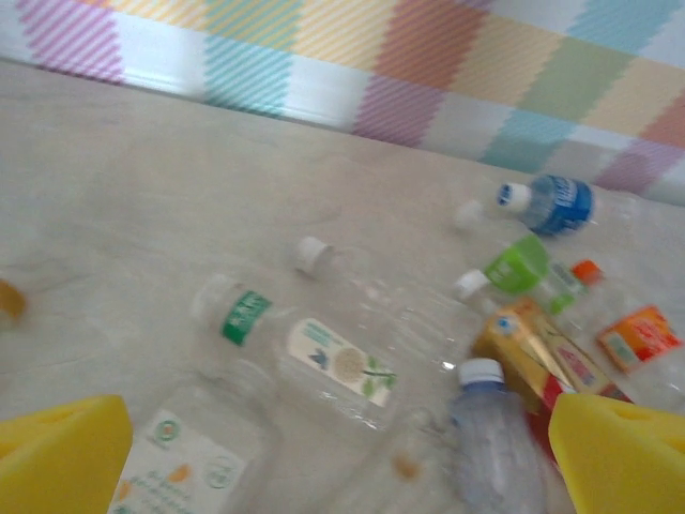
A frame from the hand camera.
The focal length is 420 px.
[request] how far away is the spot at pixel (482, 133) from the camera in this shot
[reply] approx. 20 in
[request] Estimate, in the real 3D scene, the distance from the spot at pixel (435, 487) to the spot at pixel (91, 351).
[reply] approx. 11 in
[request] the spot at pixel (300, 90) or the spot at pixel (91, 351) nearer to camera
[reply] the spot at pixel (91, 351)
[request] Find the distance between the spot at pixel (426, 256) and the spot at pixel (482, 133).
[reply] approx. 8 in
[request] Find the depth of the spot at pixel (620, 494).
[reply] approx. 3 in
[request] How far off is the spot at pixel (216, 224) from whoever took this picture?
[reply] approx. 15 in
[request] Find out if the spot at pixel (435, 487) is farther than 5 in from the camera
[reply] yes
